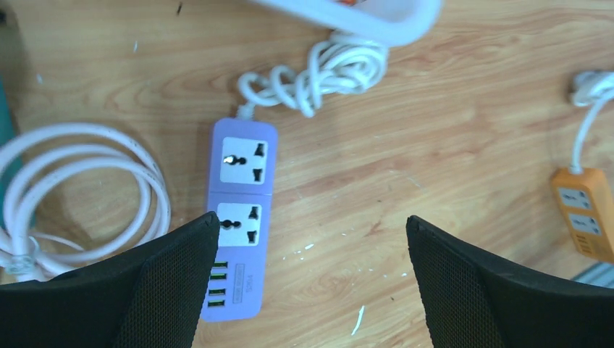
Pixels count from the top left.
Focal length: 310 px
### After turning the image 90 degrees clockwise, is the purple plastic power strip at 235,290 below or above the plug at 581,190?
above

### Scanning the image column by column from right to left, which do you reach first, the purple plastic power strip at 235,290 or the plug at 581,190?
the plug

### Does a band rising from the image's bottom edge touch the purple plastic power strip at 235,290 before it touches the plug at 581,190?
yes

